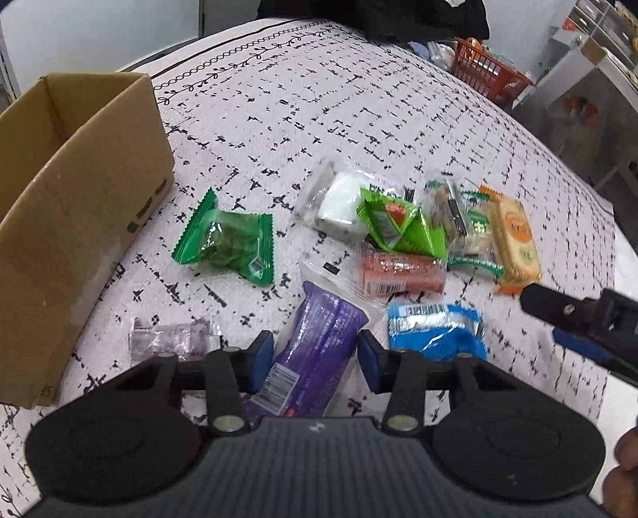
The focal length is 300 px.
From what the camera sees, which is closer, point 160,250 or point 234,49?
point 160,250

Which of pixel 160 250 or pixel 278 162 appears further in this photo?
pixel 278 162

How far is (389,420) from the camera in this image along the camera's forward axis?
0.062 metres

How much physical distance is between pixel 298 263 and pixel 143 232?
0.364 ft

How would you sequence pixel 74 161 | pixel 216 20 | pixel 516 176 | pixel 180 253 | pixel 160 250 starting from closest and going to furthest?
1. pixel 74 161
2. pixel 180 253
3. pixel 160 250
4. pixel 516 176
5. pixel 216 20

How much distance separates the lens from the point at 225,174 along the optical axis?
211 millimetres

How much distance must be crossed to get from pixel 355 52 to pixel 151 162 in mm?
334

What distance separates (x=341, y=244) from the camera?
199 millimetres

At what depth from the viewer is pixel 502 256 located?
0.634 ft

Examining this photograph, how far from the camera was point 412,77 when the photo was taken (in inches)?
13.04

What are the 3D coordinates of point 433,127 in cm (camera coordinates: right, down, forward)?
(12.8, -15.0, 28.1)

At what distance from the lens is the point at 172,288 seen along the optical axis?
0.549 ft

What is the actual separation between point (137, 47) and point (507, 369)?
4.879 ft

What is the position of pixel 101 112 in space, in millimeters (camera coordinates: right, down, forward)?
(-103, -74, 101)

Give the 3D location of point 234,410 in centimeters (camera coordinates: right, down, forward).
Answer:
(-2.0, 3.6, 6.5)

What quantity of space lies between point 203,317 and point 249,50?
1.117 feet

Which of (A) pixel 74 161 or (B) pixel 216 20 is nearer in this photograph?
(A) pixel 74 161

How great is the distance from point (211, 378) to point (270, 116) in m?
0.240

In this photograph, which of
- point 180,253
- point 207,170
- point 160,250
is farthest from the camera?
point 207,170

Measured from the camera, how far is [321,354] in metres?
0.132

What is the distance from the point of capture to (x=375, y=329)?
0.169 metres

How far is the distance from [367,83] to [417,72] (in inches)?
4.35

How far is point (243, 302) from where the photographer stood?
171mm
